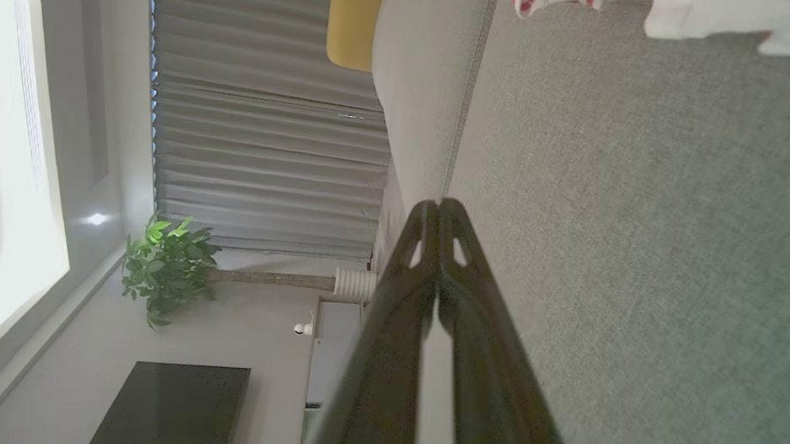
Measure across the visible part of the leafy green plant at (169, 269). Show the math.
Physical size ≈ 71.9 cm
Edge pixels: (167, 323), (172, 227)
Apparent size = sqrt((172 - 167)^2 + (323 - 227)^2) = 96 px
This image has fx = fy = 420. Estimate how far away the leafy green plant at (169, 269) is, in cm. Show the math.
Depth = focal length * physical size / apparent size = 420 * 71.9 / 96 = 314.6 cm
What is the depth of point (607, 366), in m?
0.164
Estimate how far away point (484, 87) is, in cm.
36.2
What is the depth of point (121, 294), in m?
3.229
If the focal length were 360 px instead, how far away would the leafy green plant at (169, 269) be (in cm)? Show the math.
Depth = focal length * physical size / apparent size = 360 * 71.9 / 96 = 269.6 cm
